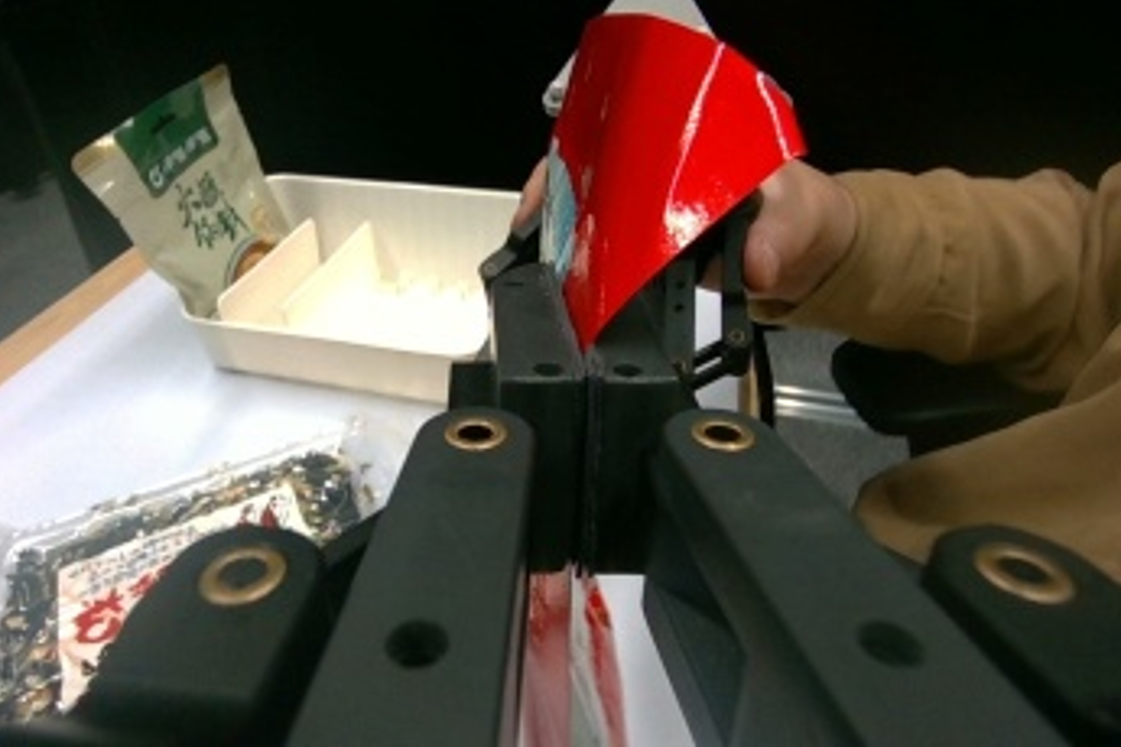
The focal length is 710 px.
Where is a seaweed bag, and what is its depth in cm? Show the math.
Position in the image: (173, 173)
Opposite edges: (143, 109), (250, 268)
Size in pixels = sqrt((250 - 143)^2 + (268 - 109)^2) = 192 px
True size: about 12.4 cm
Depth = focal length * true size / size in pixels = 710 * 12.4 / 192 = 45.9 cm
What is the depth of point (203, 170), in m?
0.48
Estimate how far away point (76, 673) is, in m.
0.31
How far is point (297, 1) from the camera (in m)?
1.09
